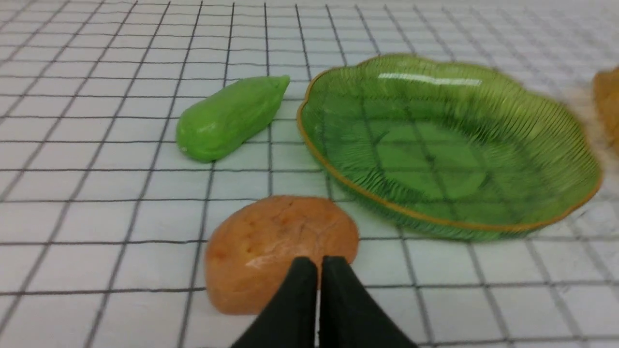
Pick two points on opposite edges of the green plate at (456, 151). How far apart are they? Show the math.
Actual size ≈ 23.5 cm
Opposite edges: (298, 126), (601, 172)
Apparent size = √((601 − 298)² + (172 − 126)²) = 306 px
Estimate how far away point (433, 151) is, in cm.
40.1
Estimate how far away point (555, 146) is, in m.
0.386
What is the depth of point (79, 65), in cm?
48.6
